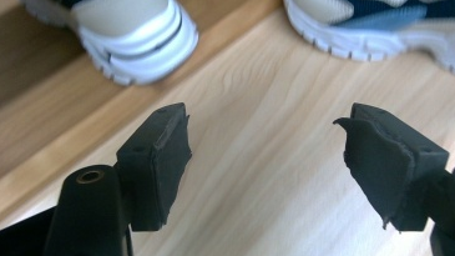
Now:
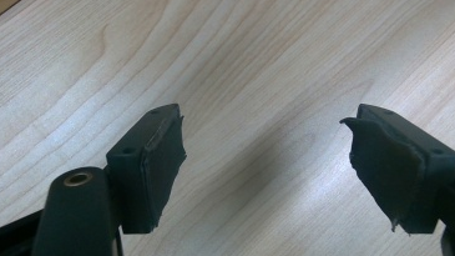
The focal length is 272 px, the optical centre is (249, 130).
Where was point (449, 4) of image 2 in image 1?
hidden
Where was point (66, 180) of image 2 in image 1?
on the gripper
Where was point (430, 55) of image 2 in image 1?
[383, 244]
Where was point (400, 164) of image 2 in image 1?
on the gripper
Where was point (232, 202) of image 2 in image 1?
out of view
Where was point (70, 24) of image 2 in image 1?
hidden
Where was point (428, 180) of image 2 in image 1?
on the gripper
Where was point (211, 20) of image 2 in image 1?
[183, 220]
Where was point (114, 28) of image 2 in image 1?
hidden
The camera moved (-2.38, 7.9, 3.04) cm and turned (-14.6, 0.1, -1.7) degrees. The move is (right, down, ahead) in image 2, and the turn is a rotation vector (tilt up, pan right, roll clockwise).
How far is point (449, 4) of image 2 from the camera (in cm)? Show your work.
Match in image 1: hidden, so can't triangulate
Depth by eye ≈ 17.4 cm
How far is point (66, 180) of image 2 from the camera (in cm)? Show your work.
Match in image 1: it moves with the camera, so can't triangulate
Depth by eye ≈ 7.0 cm
